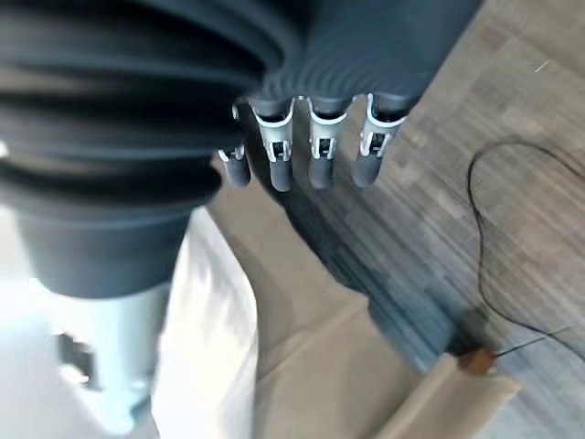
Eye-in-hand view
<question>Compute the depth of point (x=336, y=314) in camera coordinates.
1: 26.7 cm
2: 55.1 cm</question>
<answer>2</answer>
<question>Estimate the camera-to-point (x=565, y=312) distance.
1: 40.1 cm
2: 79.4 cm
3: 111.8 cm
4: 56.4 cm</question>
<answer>4</answer>
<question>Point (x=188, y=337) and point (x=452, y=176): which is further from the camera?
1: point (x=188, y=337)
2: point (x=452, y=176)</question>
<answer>2</answer>
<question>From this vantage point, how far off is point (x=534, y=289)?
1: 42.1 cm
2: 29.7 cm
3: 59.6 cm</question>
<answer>3</answer>
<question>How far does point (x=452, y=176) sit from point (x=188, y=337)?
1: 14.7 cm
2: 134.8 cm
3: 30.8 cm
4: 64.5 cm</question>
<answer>4</answer>
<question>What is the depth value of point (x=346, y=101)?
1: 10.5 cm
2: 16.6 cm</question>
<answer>1</answer>
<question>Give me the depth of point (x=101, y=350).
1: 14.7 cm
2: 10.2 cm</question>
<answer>2</answer>
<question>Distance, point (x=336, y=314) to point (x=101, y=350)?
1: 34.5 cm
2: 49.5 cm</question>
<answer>2</answer>
